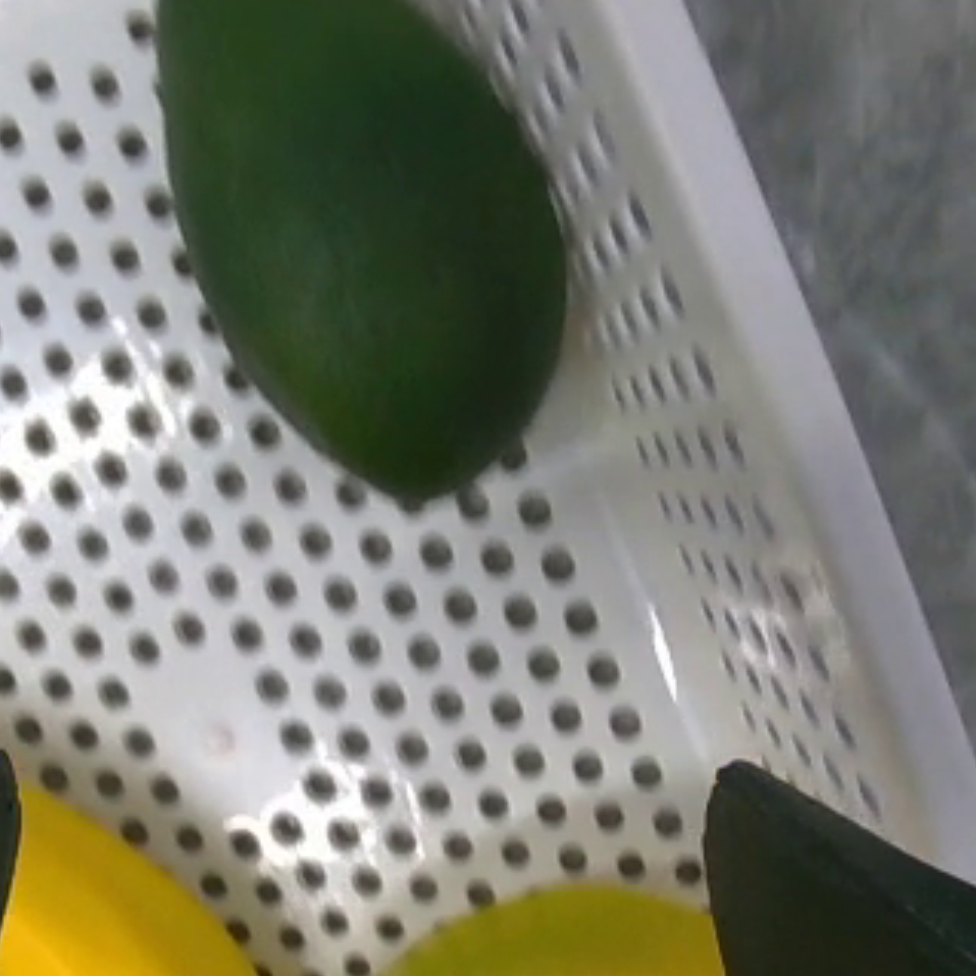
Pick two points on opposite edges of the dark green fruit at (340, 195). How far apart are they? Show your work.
Real span ~ 5.6 cm
Edges: (192, 265), (513, 114)
Apparent span = sqrt((513 - 192)**2 + (265 - 114)**2) = 355 px
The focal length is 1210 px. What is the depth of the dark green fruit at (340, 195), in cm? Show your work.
Distance = focal length * real span / apparent span = 1210 * 5.6 / 355 = 19.1 cm
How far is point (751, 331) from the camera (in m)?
0.151
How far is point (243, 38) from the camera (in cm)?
18.3
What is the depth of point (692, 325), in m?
0.166
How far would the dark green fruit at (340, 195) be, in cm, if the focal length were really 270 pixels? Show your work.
Distance = focal length * real span / apparent span = 270 * 5.6 / 355 = 4.3 cm
